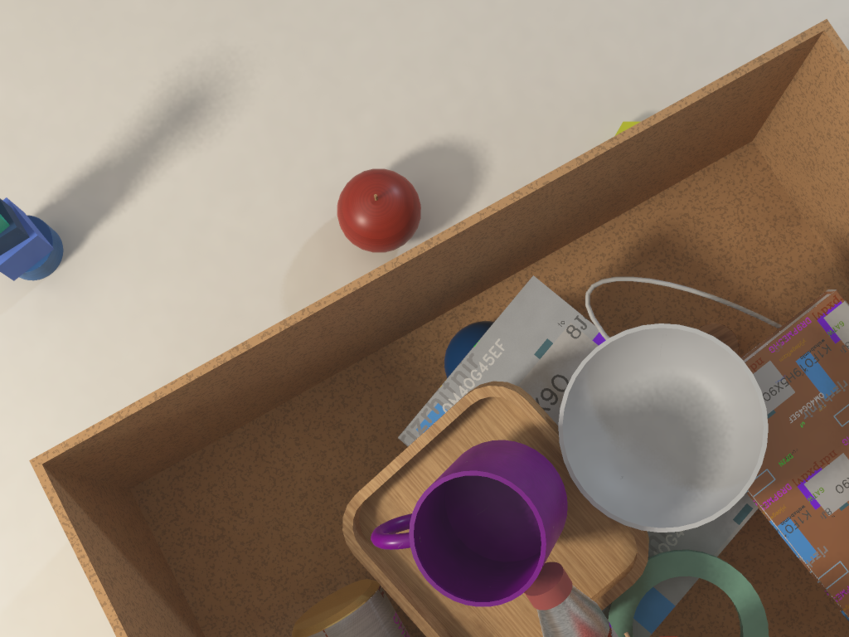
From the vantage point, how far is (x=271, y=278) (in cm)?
105.7

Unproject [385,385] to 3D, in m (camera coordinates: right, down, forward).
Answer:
(-0.031, 0.054, 1.032)

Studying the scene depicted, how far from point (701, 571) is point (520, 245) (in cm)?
27.2

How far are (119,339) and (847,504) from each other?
58.2cm

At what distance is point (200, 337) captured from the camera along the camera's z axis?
1.048m

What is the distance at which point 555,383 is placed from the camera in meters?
0.945

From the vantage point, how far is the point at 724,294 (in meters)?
1.039

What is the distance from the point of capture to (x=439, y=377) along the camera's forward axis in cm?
103.2

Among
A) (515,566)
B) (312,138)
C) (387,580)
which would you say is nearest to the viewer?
(515,566)

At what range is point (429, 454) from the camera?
2.994 feet

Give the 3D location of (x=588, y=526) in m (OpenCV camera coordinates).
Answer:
(0.115, 0.146, 0.895)

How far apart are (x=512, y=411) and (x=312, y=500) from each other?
208mm

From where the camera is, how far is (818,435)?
2.890ft

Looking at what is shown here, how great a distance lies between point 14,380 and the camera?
3.432 feet

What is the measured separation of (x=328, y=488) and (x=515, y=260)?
23.5cm

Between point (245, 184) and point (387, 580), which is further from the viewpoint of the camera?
point (245, 184)

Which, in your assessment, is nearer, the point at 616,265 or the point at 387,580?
the point at 387,580
